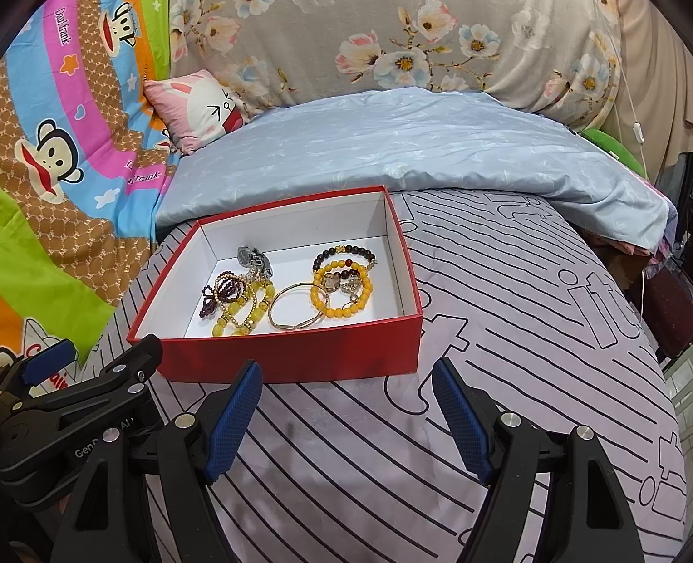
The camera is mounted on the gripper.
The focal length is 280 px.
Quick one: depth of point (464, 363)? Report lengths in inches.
Depth: 7.8 in.
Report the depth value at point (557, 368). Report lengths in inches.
Roughly 6.8 in.
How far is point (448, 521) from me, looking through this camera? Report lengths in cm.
Point (448, 521) sits about 11.6 cm away.
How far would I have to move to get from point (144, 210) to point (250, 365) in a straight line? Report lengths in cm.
It's about 52.0 cm.
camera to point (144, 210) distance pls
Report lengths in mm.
About 438 mm from the camera.
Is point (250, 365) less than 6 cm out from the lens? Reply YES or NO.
NO
